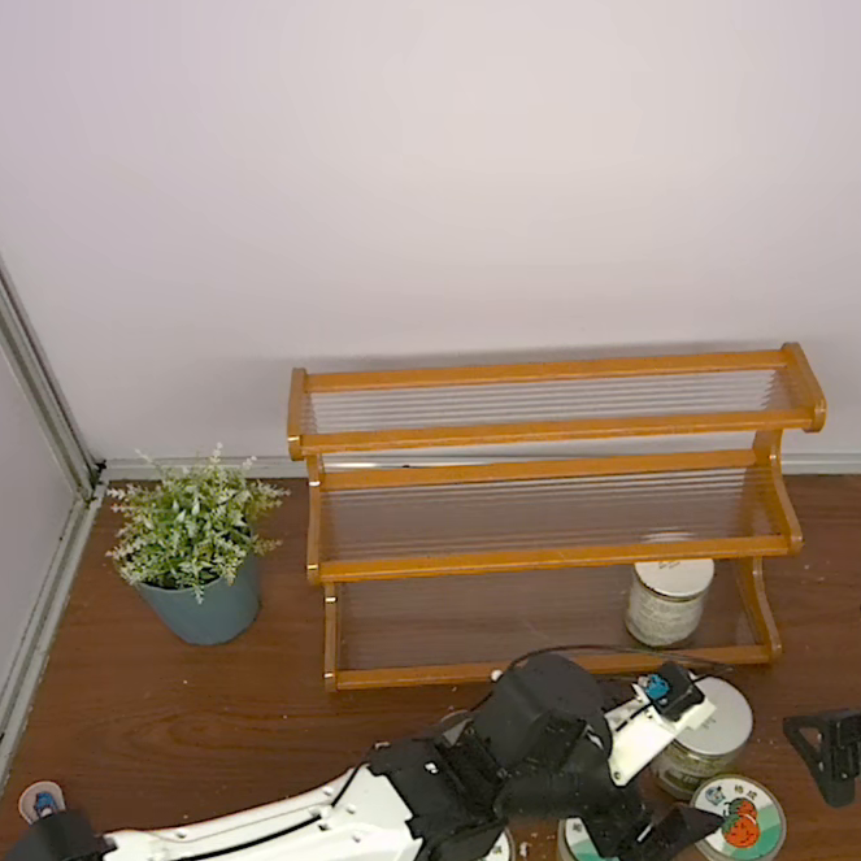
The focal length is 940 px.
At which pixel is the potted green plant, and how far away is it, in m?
(191, 542), 0.965 m
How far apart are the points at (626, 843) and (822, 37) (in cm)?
75.4
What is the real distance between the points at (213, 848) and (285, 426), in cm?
44.4
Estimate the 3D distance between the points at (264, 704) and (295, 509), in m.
0.222
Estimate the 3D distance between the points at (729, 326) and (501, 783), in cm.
70.4
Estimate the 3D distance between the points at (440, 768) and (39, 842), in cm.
24.7
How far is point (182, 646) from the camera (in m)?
1.063
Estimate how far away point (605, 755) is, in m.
0.694
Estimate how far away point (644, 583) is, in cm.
97.9
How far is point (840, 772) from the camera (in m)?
0.627
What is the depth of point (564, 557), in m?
0.937
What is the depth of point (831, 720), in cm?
62.9
